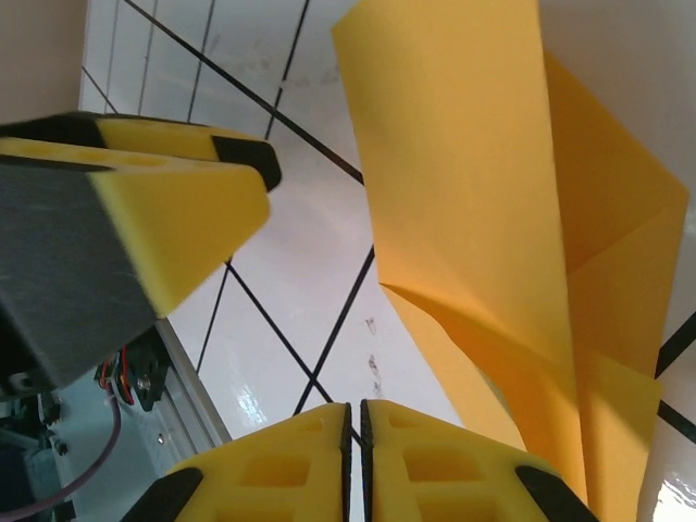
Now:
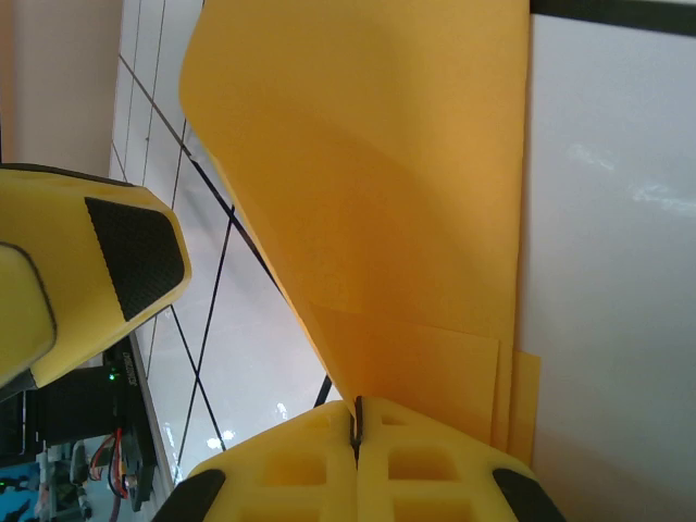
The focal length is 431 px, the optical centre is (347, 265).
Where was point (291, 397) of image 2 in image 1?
[346, 248]
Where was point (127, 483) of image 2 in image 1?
[134, 390]
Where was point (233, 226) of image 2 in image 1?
[275, 123]
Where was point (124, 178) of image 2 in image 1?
[107, 102]
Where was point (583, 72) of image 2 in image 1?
out of view
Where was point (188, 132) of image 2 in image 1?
[211, 44]
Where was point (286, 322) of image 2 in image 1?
[341, 190]
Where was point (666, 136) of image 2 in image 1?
out of view
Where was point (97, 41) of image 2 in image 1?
out of view
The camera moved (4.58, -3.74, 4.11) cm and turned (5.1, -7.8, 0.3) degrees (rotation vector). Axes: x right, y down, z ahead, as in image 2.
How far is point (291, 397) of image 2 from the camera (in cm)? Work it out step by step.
In image 1: (346, 248)
Lens distortion: small
Corrected for the turn = (346, 248) rotated by (-5.1, 7.8, -0.3) degrees = (405, 286)
Parallax in x = 405 − 291 = 114 px
Pixels from centre = 405 − 347 = 58 px
Depth = (focal length × move right − pixels from centre × move ahead) / parallax = (431 × 4.58 − 58 × 4.11) / 114 = (1973.98 − 238.38) / 114 = 1735.6 / 114 = 15.2 cm
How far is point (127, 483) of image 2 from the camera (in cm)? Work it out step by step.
In image 1: (134, 390)
Lens distortion: small
Corrected for the turn = (134, 390) rotated by (-5.1, 7.8, -0.3) degrees = (199, 425)
Parallax in x = 199 − 127 = 72 px
Pixels from centre = 199 − 347 = -148 px
Depth = (focal length × move right − pixels from centre × move ahead) / parallax = (431 × 4.58 − (-148) × 4.11) / 72 = (1973.98 − (-608.28)) / 72 = 2582.26 / 72 = 35.9 cm
